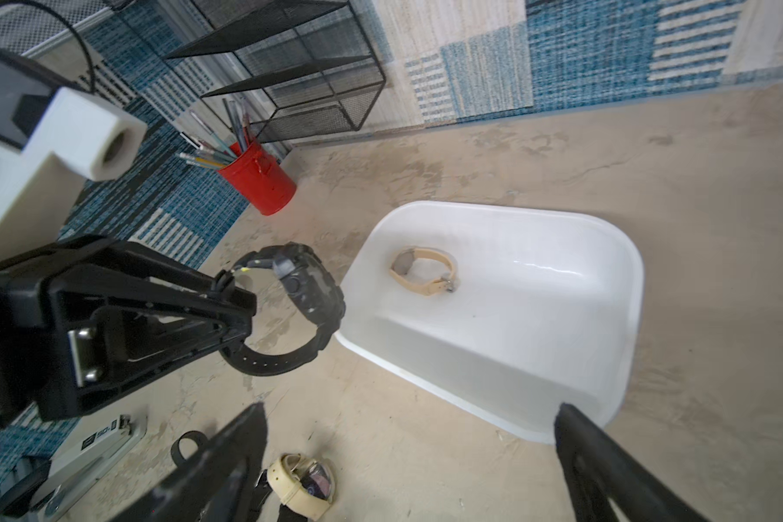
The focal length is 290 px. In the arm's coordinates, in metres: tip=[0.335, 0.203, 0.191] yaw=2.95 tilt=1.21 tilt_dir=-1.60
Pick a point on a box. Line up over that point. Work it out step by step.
Box: pixel (519, 325)
Going straight down, the gripper lands at: (508, 487)
Offset right in the picture ≈ 0.036 m
Offset up in the picture ≈ 0.114 m
Picture right, in the arm's axes = (cos(yaw), sin(yaw)) = (cos(2.95), sin(2.95)) = (-0.982, 0.190)
Picture up, in the arm's axes = (-sin(yaw), cos(yaw)) = (-0.190, -0.982)
Move = offset right × picture right + offset up × picture up = 0.036 × (-0.982, 0.190) + 0.114 × (-0.190, -0.982) = (-0.057, -0.105) m
Goal = tip + move = (0.335, 0.203) + (-0.057, -0.105) = (0.278, 0.098) m
Length of the move = √((-0.057)² + (-0.105)²) = 0.119 m
Already lined up (within 0.02 m)? 0.119 ≥ 0.02, so no
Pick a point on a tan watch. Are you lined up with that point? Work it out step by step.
Tan watch: pixel (423, 270)
Going straight down, the gripper lands at: (508, 487)
Offset right in the picture ≈ -0.056 m
Offset up in the picture ≈ 0.199 m
Picture right, in the arm's axes = (cos(yaw), sin(yaw)) = (cos(2.95), sin(2.95)) = (-0.982, 0.190)
Picture up, in the arm's axes = (-sin(yaw), cos(yaw)) = (-0.190, -0.982)
Move = offset right × picture right + offset up × picture up = -0.056 × (-0.982, 0.190) + 0.199 × (-0.190, -0.982) = (0.017, -0.206) m
Goal = tip + move = (0.335, 0.203) + (0.017, -0.206) = (0.352, -0.003) m
Length of the move = √(0.017² + (-0.206)²) = 0.207 m
Lined up (within 0.02 m)? 0.207 ≥ 0.02, so no
